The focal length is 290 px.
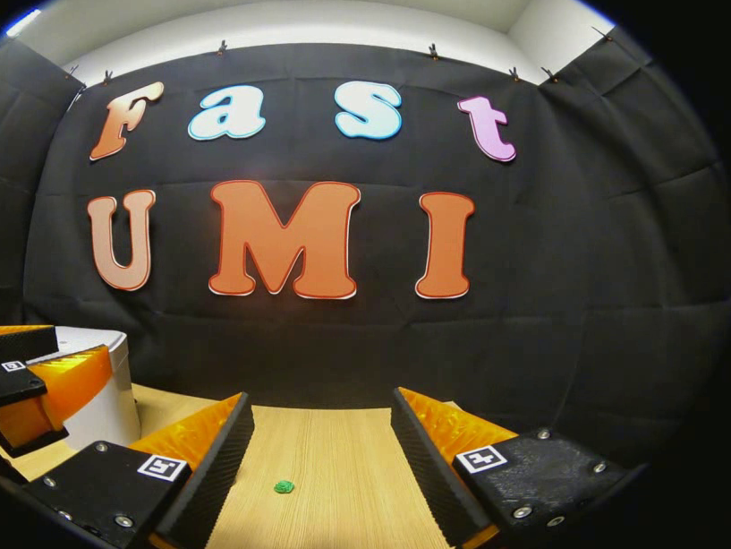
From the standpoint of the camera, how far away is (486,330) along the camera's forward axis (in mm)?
764

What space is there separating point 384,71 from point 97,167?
95.6 cm

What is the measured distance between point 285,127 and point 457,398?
0.994m

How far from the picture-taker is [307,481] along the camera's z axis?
0.400m

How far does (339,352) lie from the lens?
0.701 meters

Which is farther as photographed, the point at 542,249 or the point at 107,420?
the point at 542,249

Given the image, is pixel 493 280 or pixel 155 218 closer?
pixel 155 218

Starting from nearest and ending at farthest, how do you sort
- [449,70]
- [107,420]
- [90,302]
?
[107,420] → [90,302] → [449,70]

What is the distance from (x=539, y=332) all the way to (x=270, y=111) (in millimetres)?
1089

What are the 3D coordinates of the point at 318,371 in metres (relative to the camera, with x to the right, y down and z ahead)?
(-0.112, 0.286, 0.702)

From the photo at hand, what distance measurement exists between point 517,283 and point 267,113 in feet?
2.909

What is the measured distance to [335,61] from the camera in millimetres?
654

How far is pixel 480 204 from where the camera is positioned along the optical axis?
28.93 inches

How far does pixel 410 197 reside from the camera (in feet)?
2.285

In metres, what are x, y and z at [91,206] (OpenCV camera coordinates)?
(-0.782, -0.229, 0.528)

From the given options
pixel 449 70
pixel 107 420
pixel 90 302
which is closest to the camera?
pixel 107 420

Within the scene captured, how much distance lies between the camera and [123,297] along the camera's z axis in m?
0.591

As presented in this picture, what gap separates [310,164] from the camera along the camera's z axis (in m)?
0.650

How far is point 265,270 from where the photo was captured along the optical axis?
0.641 meters

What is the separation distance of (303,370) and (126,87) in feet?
3.959

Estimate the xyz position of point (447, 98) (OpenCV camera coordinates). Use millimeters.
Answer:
(287, -601, 706)

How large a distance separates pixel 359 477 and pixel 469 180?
836mm

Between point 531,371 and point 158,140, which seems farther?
point 531,371
